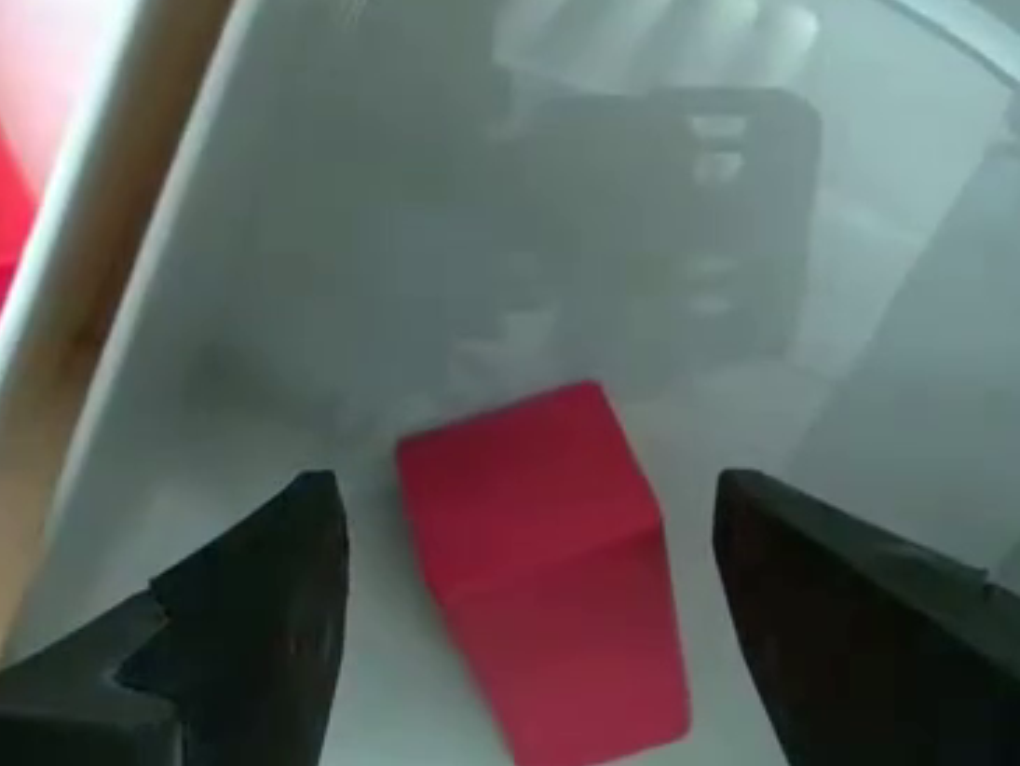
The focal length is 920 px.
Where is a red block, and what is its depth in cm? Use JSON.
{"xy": [532, 507], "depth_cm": 11.9}
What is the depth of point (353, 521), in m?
0.134
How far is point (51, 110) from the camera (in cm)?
11.2
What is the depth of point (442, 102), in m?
0.116
